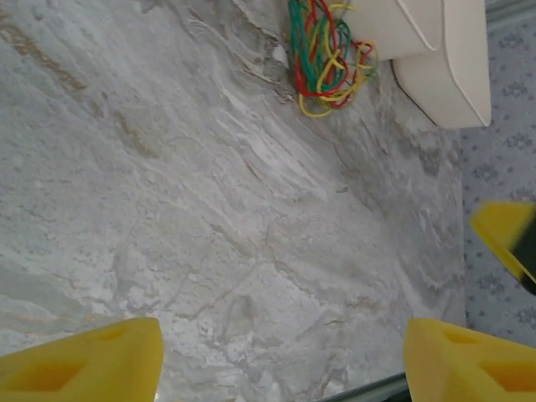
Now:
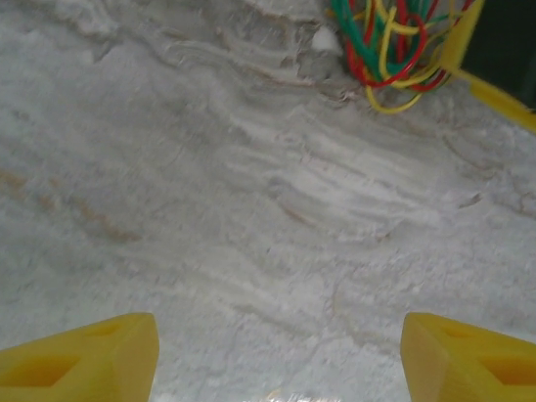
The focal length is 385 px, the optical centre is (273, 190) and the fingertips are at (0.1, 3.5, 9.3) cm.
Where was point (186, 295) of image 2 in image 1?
[182, 208]
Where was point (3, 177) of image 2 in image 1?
[68, 79]
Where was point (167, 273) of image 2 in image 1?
[173, 189]
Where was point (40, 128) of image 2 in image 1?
[99, 49]
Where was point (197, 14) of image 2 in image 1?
[210, 4]
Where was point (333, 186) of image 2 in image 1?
[274, 156]
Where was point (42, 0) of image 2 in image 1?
out of view
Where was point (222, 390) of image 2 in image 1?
[197, 284]
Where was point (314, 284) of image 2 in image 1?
[257, 221]
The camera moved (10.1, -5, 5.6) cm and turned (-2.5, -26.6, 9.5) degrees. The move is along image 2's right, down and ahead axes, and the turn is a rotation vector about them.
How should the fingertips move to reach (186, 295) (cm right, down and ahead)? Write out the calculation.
Match in image 1: (182, 208)
Lens distortion: small
Without the rotation = (182, 208) rotated by (2.5, 26.6, -9.5) degrees = (366, 191)
Shift in x = 366 - 186 = 180 px
Pixels from centre = 366 - 273 = 93 px
Depth = (focal length * move right - pixels from centre * move ahead) / shift = (385 * 10.1 - 93 * 5.6) / 180 = (3888.5 - 520.8) / 180 = 3367.7 / 180 = 18.7 cm
Right of the camera = (x - centre x) * depth / focal length = (186 - 273) * 18.7 / 385 = -4.2 cm
Down from the camera = (y - centre y) * depth / focal length = (295 - 190) * 18.7 / 385 = 5.1 cm
From the fingertips = (right, down, depth) - fingertips = (-4.2, 5.1, 18.7) - (0.1, 3.5, 9.3) = (-4.3, 1.6, 9.4) cm
Between the fingers? no
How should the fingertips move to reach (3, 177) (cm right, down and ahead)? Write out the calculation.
Match in image 1: (68, 79)
Lens distortion: small
Without the rotation = (68, 79) rotated by (2.5, 26.6, -9.5) degrees = (247, 93)
Shift in x = 247 - 3 = 244 px
Pixels from centre = 247 - 273 = -26 px
Depth = (focal length * move right - pixels from centre * move ahead) / shift = (385 * 10.1 - (-26) * 5.6) / 244 = (3888.5 - (-145.6)) / 244 = 4034.1 / 244 = 16.5 cm
Right of the camera ≈ -11.7 cm
Down from the camera ≈ -0.6 cm
From the fingertips = (right, down, depth) - fingertips = (-11.7, -0.6, 16.5) - (0.1, 3.5, 9.3) = (-11.8, -4.1, 7.2) cm
Between the fingers? no
